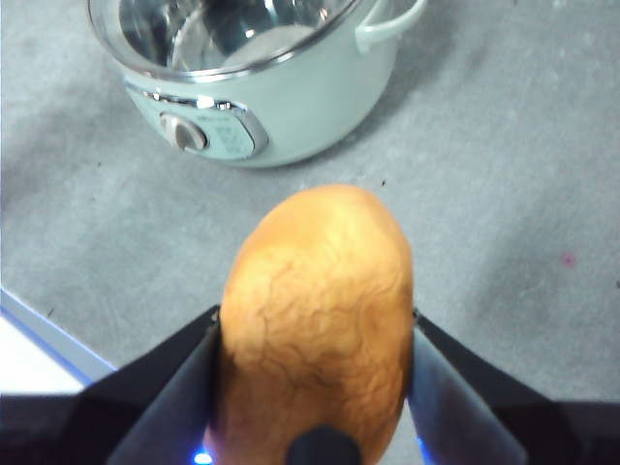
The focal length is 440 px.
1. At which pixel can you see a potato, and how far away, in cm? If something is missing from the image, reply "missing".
(315,321), 9.4 cm
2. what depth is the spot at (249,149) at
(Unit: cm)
About 35.4 cm.
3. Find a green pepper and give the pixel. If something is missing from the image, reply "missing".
missing
